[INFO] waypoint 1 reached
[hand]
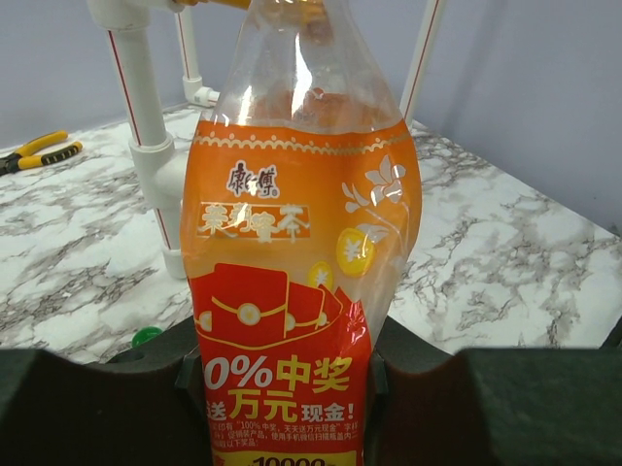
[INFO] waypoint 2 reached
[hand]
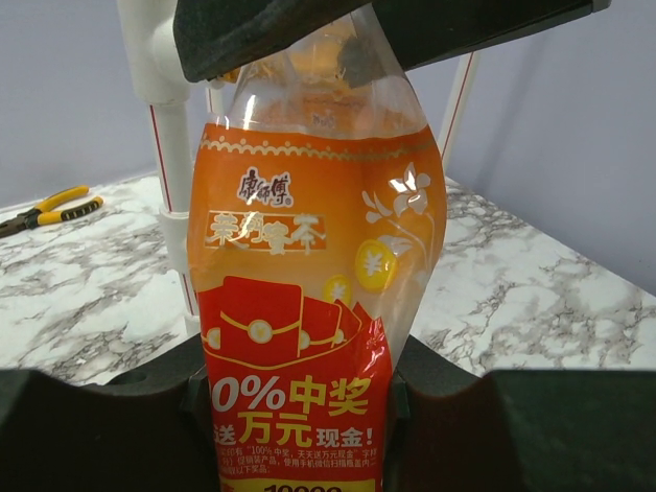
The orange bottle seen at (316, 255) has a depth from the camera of 0.07 m.
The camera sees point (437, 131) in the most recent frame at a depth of 0.81 m.
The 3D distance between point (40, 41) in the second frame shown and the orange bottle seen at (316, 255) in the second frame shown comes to 0.62 m.
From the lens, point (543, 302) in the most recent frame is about 0.53 m away.
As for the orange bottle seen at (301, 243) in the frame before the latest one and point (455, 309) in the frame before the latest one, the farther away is point (455, 309) in the frame before the latest one.
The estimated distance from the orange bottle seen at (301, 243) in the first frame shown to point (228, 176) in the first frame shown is 0.02 m.
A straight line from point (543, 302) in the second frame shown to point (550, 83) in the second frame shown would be 0.34 m long.
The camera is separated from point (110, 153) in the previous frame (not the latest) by 0.57 m.
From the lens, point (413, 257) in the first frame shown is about 0.49 m away.
